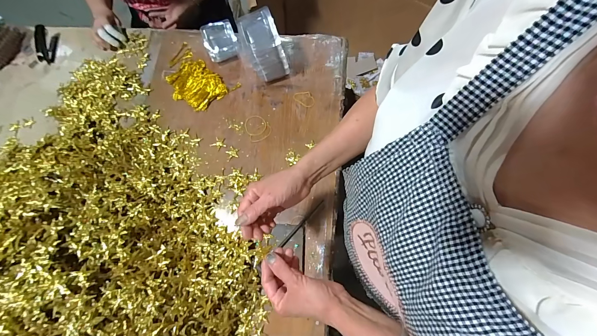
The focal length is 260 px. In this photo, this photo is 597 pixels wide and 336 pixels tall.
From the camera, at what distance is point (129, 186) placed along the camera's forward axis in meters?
0.577

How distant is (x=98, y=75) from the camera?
0.726m

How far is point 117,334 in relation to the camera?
0.425m

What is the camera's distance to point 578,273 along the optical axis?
0.477ft

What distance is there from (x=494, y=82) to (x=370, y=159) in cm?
11.2

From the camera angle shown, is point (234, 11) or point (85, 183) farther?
point (234, 11)

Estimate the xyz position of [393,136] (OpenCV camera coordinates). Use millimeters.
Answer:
(92, -31, 257)

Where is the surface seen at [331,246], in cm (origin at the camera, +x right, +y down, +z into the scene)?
(7.1, 17.0, 57.3)

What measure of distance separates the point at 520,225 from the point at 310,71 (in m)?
0.623

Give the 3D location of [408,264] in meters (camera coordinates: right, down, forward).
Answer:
(0.094, 0.082, 0.225)

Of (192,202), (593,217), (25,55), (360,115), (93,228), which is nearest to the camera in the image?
(593,217)

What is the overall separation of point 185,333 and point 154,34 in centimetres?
77.7

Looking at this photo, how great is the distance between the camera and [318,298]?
1.041 feet

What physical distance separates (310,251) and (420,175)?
39.9 centimetres

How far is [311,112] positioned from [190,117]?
313mm

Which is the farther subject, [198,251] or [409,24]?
[409,24]

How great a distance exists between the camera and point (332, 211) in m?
0.597

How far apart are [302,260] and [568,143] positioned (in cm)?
48.1

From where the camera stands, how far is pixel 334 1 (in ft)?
4.017

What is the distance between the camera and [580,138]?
0.494 ft

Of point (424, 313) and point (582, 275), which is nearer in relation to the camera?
point (582, 275)

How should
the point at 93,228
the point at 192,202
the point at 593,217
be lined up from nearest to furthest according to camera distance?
the point at 593,217 < the point at 93,228 < the point at 192,202

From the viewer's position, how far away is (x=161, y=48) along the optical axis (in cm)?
75.1
